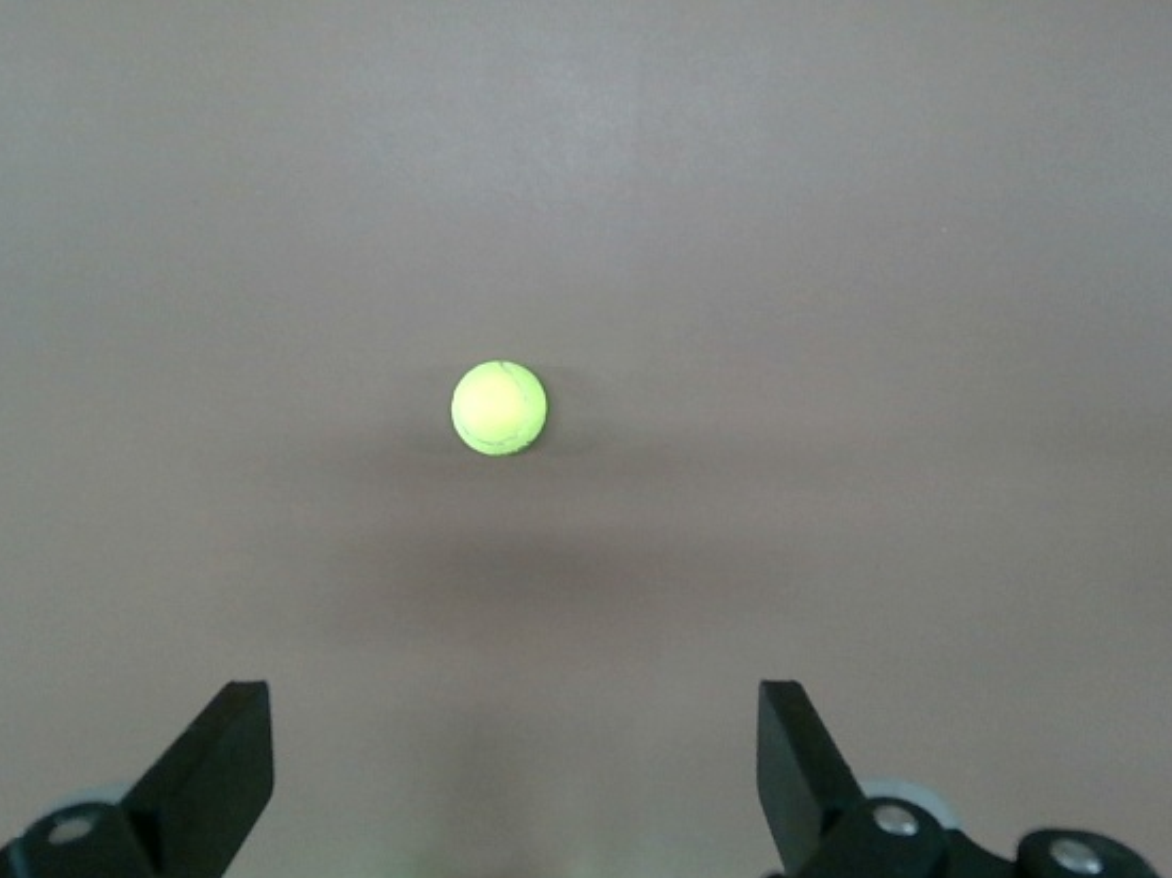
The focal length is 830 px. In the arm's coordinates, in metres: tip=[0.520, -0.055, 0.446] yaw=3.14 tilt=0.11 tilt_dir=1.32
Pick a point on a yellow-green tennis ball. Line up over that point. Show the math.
Yellow-green tennis ball: pixel (499, 410)
Where the gripper would land: (571, 349)
Gap right in the picture: about -0.048 m
Gap up in the picture: about -0.032 m
Picture right, in the arm's axes = (cos(yaw), sin(yaw)) = (cos(3.14), sin(3.14)) = (-1.000, 0.002)
Picture up, in the arm's axes = (-sin(yaw), cos(yaw)) = (-0.002, -1.000)
Move = gap right * picture right + gap up * picture up = -0.048 * (-1.000, 0.002) + (-0.032) * (-0.002, -1.000) = (0.048, 0.032) m
Target = tip + move = (0.520, -0.055) + (0.048, 0.032) = (0.568, -0.023) m
Distance to move = sqrt(0.048^2 + 0.032^2) = 0.058 m
Already lined up (within 0.02 m)? 0.058 >= 0.02, so no
